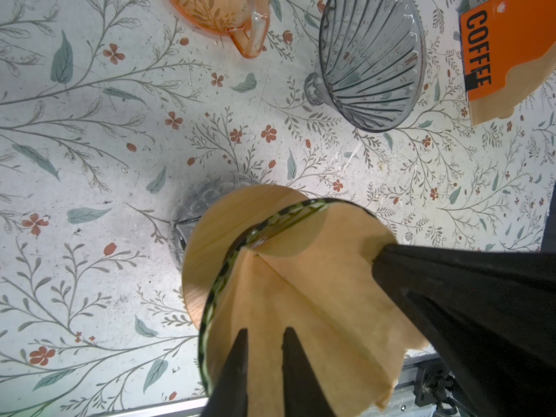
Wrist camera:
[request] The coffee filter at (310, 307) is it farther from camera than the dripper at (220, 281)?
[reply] yes
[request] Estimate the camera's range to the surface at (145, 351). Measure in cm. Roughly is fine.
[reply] It's 22 cm away.
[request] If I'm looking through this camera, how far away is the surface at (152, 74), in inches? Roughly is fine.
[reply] About 8 in.
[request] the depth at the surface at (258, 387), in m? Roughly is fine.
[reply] Roughly 0.10 m.
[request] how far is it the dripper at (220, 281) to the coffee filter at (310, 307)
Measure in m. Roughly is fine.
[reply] About 0.08 m, straight-line.
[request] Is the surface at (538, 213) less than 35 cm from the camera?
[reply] no
